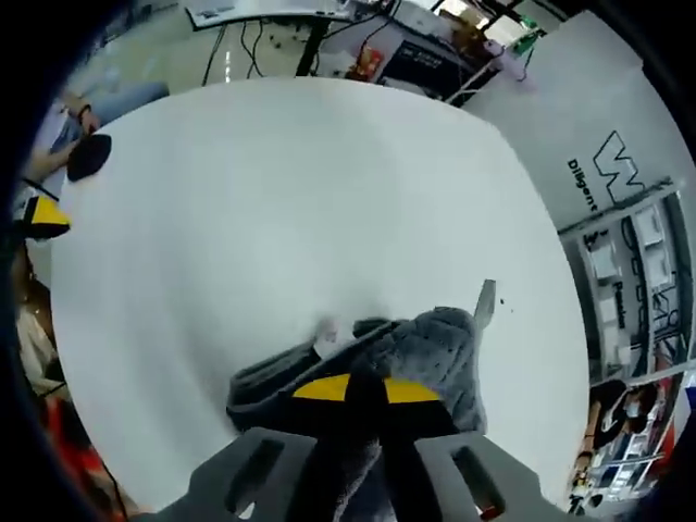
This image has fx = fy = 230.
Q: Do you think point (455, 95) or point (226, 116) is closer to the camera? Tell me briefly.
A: Of point (455, 95) and point (226, 116), the camera is closer to point (226, 116).
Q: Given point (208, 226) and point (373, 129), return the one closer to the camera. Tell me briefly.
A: From the camera's viewpoint, the closer of point (208, 226) and point (373, 129) is point (208, 226).
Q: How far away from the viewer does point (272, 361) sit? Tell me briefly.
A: In this image, the depth of point (272, 361) is roughly 16.5 centimeters.
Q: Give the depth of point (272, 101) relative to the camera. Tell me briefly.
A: The estimated depth of point (272, 101) from the camera is 23.6 centimeters.
